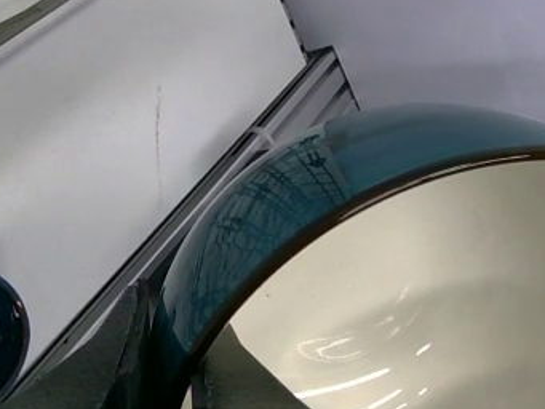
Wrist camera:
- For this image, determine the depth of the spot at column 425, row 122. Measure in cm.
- It's about 12 centimeters away.
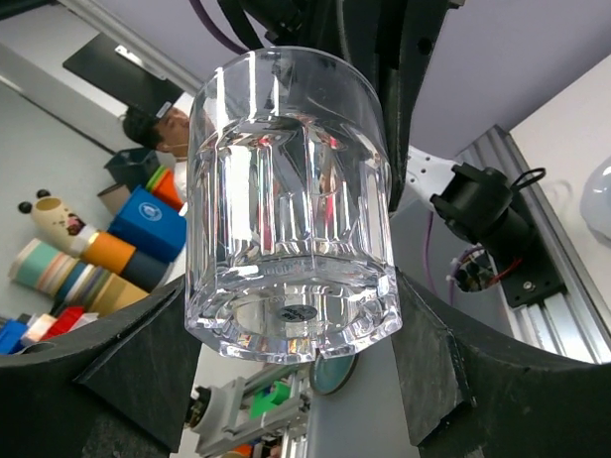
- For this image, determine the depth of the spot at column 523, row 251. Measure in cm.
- It's about 51 centimeters away.
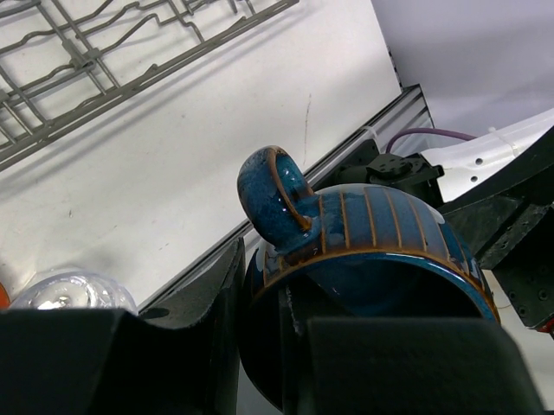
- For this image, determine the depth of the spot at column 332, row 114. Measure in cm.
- It's about 50 centimeters away.
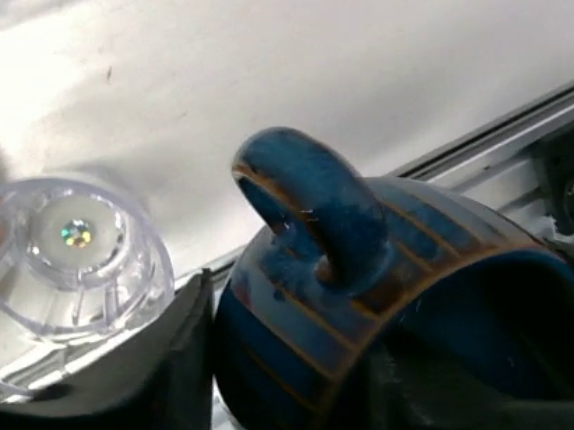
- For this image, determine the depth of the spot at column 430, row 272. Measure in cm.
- It's about 10 centimeters away.
